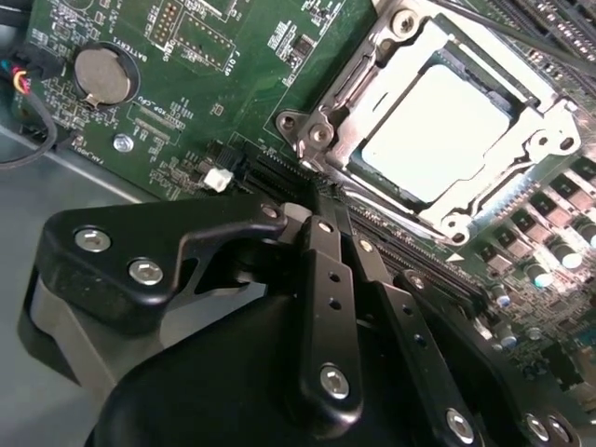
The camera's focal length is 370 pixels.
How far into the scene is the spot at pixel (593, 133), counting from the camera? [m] 0.140
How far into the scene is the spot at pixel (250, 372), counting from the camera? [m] 0.066
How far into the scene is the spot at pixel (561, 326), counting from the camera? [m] 0.197
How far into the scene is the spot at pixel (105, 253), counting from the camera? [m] 0.070
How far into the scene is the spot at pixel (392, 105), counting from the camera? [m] 0.132
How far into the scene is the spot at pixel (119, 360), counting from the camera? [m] 0.064
